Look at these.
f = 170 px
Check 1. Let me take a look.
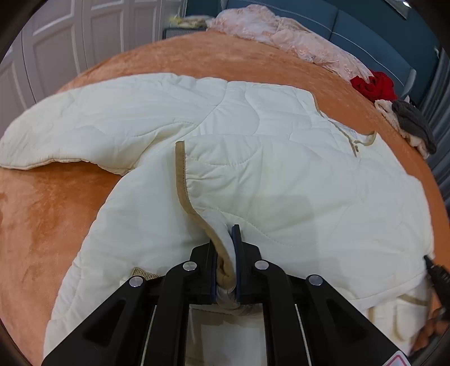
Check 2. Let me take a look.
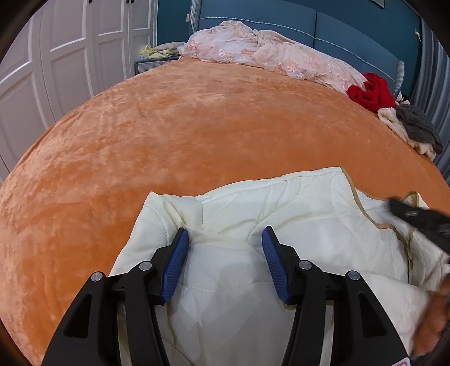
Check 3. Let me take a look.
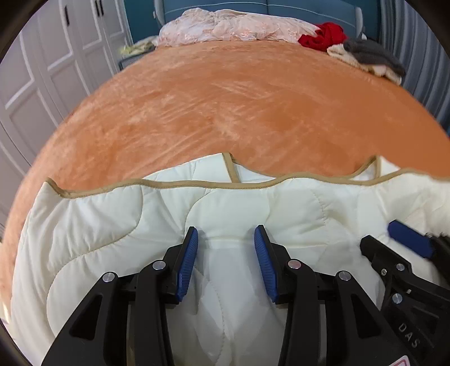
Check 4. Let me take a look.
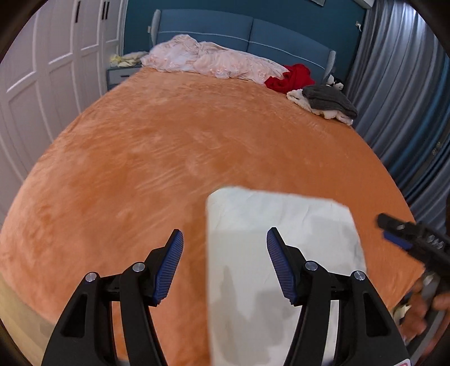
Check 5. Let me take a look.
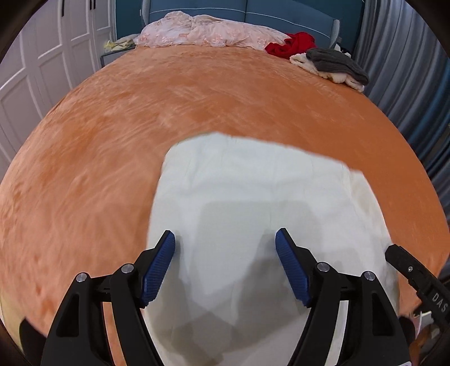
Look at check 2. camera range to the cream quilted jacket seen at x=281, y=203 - 14 cm
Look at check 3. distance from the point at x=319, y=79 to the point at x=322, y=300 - 48 cm
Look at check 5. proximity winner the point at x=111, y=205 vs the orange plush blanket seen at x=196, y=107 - the point at x=111, y=205
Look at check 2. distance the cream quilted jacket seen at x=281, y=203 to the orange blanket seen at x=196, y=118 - 19 cm
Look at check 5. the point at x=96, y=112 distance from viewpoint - 33 cm
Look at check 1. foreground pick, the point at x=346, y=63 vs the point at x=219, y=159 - the point at x=219, y=159
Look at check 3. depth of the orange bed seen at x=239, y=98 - 27 cm
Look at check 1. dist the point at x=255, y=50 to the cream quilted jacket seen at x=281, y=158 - 69 cm
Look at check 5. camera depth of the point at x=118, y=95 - 38 cm
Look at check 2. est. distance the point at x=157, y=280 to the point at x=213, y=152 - 16 cm
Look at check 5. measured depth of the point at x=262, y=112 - 37 cm
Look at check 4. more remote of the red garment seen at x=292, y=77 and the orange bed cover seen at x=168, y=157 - the red garment
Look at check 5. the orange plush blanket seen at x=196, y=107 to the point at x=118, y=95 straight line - 26 cm
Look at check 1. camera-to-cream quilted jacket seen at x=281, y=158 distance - 14 cm
